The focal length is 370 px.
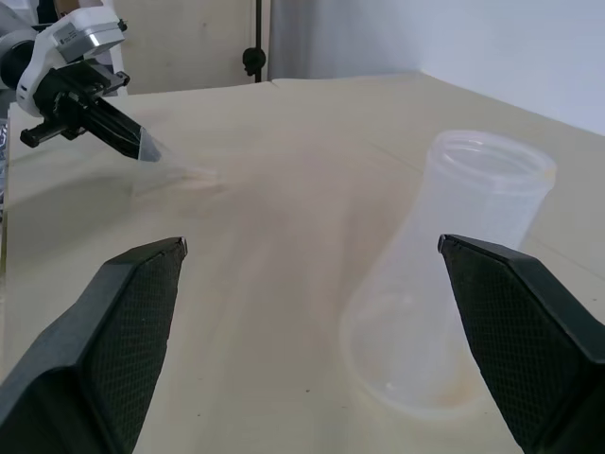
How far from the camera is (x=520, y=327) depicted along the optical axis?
0.224ft

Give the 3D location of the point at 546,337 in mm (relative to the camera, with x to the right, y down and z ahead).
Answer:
(42, 19, 62)

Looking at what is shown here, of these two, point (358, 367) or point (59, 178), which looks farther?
point (59, 178)

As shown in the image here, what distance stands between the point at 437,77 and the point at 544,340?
2.702 ft

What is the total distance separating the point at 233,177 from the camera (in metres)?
0.37

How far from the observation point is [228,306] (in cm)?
23.4

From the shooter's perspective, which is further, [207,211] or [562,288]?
[207,211]

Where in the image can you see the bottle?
(417, 293)

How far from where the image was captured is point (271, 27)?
107.7cm

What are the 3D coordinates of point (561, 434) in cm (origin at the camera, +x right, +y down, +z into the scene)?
(4.3, 3.4, 6.1)

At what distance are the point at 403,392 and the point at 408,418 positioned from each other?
0.01 metres

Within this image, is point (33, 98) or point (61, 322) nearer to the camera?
point (61, 322)

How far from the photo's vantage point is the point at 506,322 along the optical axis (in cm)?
7.2

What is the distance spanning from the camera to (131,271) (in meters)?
0.07

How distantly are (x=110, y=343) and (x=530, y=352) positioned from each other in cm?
7.2

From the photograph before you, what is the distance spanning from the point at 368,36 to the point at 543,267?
0.90m

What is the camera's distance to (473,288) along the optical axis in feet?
0.28

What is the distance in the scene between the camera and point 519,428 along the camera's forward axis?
6.9cm
